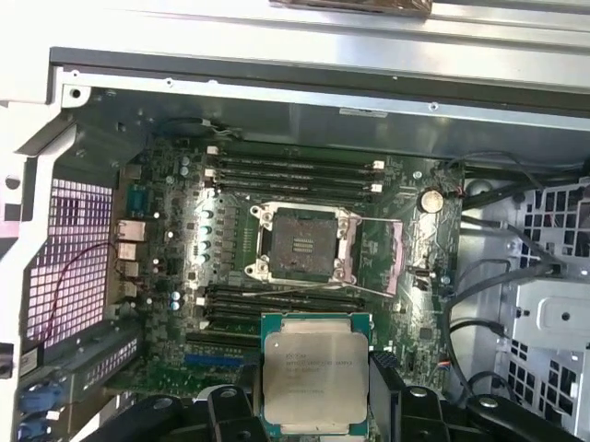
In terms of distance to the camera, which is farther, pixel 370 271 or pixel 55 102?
pixel 370 271

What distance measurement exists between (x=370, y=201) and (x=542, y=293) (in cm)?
14.9

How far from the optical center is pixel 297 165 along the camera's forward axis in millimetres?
339

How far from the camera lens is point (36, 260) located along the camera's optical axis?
0.658 ft

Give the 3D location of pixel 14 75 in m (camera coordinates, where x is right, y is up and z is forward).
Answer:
(-0.147, 0.080, 0.190)

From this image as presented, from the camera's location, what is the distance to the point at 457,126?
8.98 inches

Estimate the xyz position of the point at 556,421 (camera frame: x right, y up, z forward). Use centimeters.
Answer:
(20.4, -15.2, 28.1)

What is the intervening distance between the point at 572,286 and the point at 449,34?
259 mm

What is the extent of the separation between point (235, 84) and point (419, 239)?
228mm

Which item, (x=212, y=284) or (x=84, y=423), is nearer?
(x=84, y=423)

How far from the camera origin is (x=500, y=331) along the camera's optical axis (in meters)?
0.34

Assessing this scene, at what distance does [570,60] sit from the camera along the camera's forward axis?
14.05 inches

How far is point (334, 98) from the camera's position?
0.623ft

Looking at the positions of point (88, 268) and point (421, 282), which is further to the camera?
point (421, 282)

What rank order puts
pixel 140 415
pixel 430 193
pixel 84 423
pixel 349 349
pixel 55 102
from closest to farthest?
pixel 140 415 → pixel 349 349 → pixel 55 102 → pixel 84 423 → pixel 430 193

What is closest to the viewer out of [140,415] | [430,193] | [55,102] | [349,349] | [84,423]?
[140,415]

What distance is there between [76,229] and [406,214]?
0.895 feet

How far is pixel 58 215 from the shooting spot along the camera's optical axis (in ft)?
0.78

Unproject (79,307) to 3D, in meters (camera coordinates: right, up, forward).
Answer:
(-0.161, -0.061, 0.272)

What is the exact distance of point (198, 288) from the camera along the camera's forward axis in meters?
0.33

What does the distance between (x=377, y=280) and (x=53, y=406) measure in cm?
26.4

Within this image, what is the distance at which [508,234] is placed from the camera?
1.152 ft

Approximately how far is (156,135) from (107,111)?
115mm
